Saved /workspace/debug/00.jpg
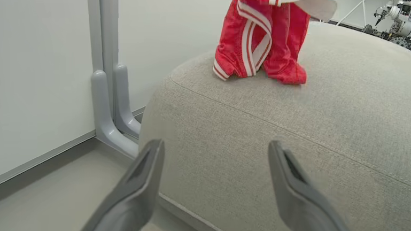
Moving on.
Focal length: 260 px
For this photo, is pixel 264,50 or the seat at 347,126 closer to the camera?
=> the seat at 347,126
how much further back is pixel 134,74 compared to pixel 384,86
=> Approximately 27.6 centimeters.
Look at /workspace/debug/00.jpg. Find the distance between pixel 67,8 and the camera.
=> Pixel 67,8 sits about 51.6 centimeters away.
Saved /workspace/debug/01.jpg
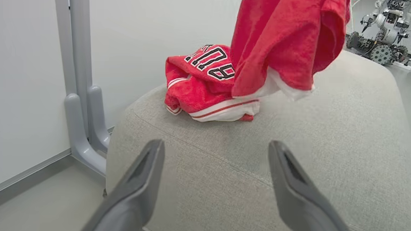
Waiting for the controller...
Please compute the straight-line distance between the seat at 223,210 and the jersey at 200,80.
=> Roughly 20.5 centimeters.
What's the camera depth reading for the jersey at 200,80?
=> Roughly 42.3 centimeters from the viewpoint.
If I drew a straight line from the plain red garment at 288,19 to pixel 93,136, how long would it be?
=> About 65.5 centimeters apart.
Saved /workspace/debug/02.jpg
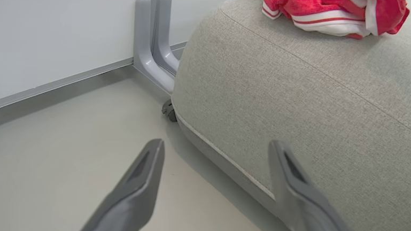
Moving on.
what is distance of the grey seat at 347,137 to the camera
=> Approximately 32.9 centimeters.
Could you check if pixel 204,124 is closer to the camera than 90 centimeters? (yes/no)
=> Yes.
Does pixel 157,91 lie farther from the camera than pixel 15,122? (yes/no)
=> Yes.
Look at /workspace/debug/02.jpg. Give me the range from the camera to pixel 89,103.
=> Close to 64.6 centimeters.
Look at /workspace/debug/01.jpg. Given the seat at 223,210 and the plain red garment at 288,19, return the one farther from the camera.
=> The more distant is the seat.
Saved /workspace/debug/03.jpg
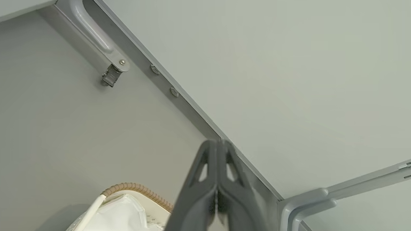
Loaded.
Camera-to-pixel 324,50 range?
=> 64.5 centimeters, roughly.
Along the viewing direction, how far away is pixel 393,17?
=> About 56.9 centimeters.
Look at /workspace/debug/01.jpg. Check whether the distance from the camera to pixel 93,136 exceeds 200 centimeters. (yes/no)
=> No.
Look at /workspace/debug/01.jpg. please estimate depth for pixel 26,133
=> 59.2 centimeters.
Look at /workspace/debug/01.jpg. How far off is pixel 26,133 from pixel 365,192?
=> Best guess: 68.2 centimeters.
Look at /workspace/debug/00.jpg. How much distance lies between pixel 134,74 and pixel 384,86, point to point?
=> I get 60.0 centimeters.
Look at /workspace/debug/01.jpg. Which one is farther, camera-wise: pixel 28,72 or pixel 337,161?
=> Pixel 28,72 is the more distant one.
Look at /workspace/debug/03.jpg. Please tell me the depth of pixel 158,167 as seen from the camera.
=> Looks like 68.9 centimeters.
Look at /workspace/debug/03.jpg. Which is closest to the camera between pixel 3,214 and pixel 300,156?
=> pixel 3,214
